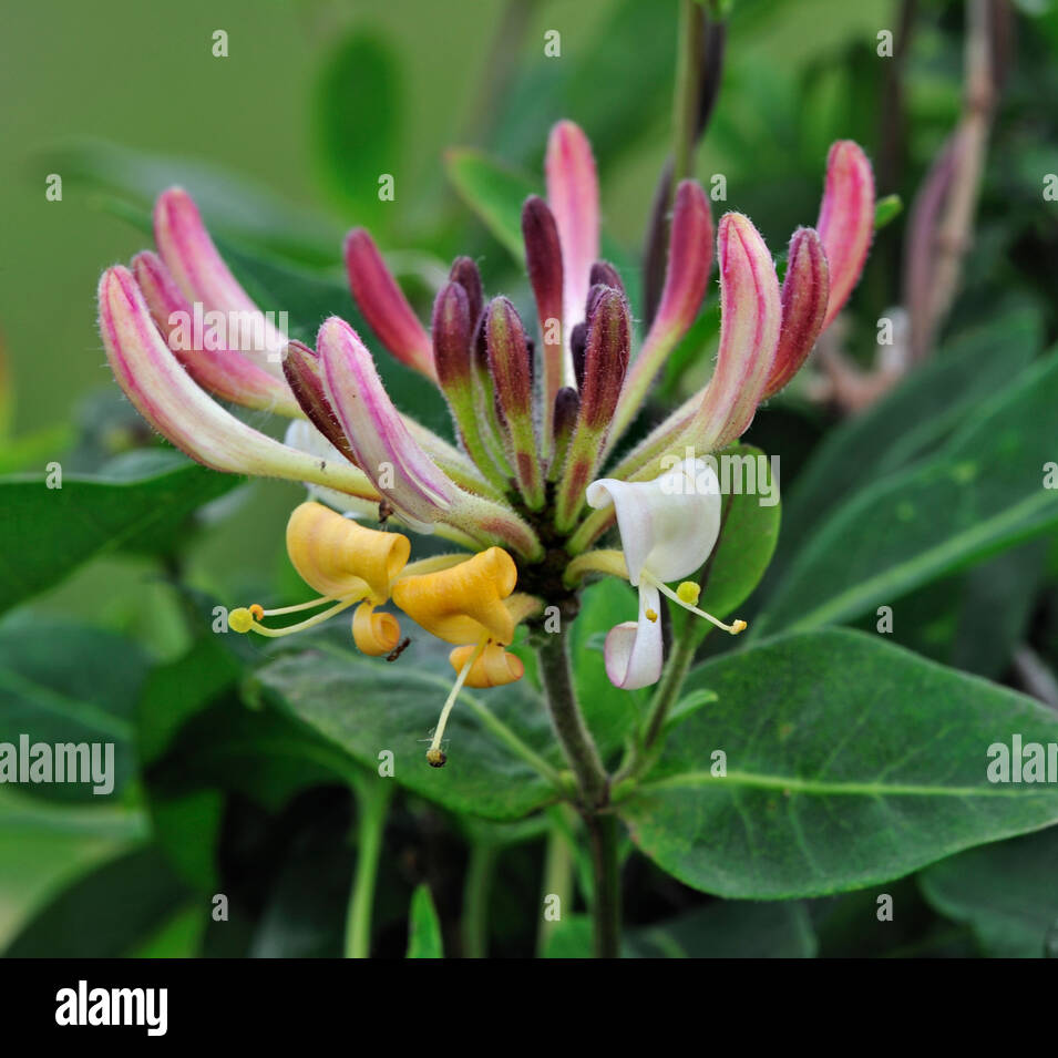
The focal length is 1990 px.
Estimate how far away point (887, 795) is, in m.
0.160
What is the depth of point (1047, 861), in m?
0.185
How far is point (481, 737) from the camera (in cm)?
17.1
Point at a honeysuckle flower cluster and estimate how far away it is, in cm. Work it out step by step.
Location: (491, 409)
Opposite edges: (174, 443), (797, 369)
Size in pixels = √((797 - 174)² + (443 - 369)²) = 627 px
Actual size ≈ 4.7 cm
Depth = focal length × actual size / size in pixels = 1990 × 4.7 / 627 = 14.9 cm
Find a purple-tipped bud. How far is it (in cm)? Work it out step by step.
Location: (676, 296)
Opposite edges: (624, 428), (705, 195)
Size in pixels = √((705 - 624)² + (428 - 195)²) = 247 px
Actual size ≈ 2.1 cm
Depth = focal length × actual size / size in pixels = 1990 × 2.1 / 247 = 16.9 cm
